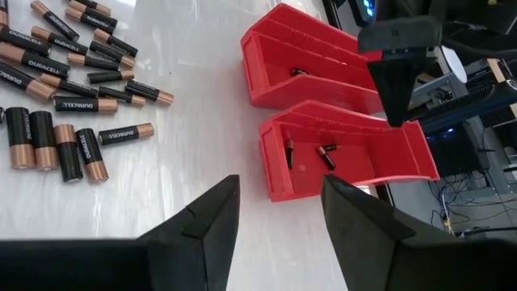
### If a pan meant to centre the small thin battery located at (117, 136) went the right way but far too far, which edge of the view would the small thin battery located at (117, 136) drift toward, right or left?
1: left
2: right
2

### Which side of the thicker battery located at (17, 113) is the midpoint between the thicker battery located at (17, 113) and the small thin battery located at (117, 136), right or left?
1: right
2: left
1

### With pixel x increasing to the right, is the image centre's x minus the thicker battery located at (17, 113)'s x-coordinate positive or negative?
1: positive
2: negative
1

